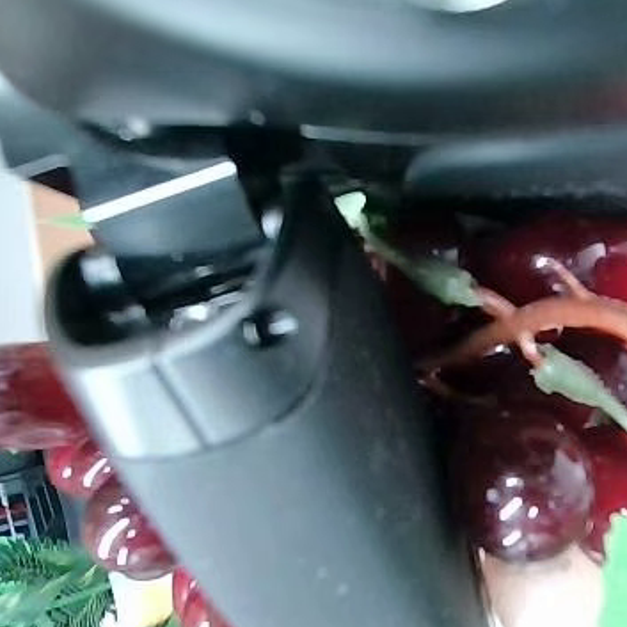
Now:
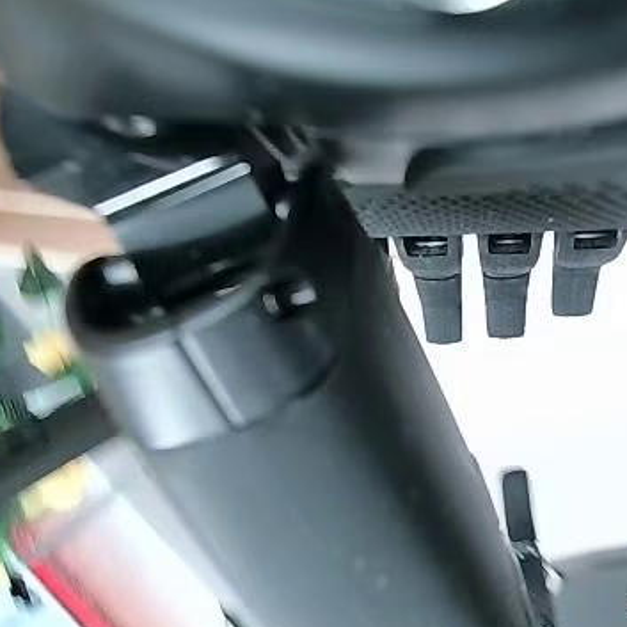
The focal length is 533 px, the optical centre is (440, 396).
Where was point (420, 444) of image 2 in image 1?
on the gripper
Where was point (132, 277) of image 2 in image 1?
on the gripper
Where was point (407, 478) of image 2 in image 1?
on the gripper
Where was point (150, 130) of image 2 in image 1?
on the gripper
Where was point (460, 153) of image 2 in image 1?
on the gripper
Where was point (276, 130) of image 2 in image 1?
on the gripper
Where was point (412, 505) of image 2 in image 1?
on the gripper
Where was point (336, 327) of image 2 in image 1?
on the gripper
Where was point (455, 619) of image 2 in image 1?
on the gripper
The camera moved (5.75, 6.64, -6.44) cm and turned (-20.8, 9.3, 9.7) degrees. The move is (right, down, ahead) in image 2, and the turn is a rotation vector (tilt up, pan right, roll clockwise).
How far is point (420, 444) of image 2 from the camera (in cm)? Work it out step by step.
Same point in image 1: it moves with the camera, so can't triangulate
Depth by eye ≈ 6.9 cm
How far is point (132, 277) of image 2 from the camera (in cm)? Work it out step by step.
Same point in image 1: it moves with the camera, so can't triangulate
Depth by eye ≈ 5.3 cm
